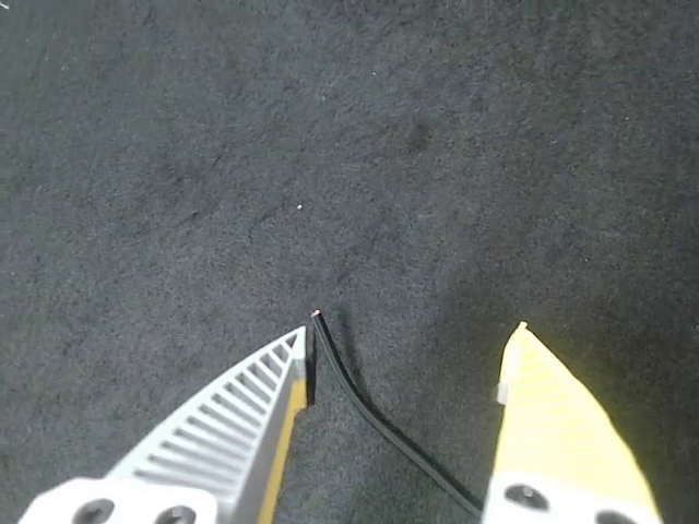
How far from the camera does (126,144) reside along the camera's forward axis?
221mm

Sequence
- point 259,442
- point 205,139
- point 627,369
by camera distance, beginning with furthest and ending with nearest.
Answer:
point 205,139 > point 627,369 > point 259,442

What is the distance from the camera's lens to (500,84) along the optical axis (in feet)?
0.654

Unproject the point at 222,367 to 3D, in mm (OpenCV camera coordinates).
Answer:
(-49, 47, 209)

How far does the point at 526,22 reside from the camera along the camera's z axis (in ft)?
0.653

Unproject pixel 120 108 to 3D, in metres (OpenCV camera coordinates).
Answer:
(-0.097, -0.066, 0.222)

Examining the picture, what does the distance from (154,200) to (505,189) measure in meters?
0.148

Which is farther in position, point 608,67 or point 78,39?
point 78,39

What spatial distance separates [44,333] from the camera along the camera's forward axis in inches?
8.73

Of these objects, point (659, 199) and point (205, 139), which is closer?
point (659, 199)

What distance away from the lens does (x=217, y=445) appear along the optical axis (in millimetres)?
86

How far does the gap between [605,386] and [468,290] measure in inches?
2.42

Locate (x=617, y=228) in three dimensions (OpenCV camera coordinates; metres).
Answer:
(0.107, -0.010, 0.190)

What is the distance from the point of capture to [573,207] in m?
0.193

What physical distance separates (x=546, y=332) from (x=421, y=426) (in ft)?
0.200

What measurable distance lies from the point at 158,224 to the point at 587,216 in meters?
0.176

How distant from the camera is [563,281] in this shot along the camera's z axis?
192mm

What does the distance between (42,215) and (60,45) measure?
0.258 ft

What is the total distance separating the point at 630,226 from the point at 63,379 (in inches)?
9.54

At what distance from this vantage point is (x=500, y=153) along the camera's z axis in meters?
0.198

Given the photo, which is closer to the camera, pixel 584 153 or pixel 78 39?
pixel 584 153

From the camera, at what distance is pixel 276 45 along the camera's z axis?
213 mm

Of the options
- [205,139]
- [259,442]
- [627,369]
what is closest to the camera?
[259,442]
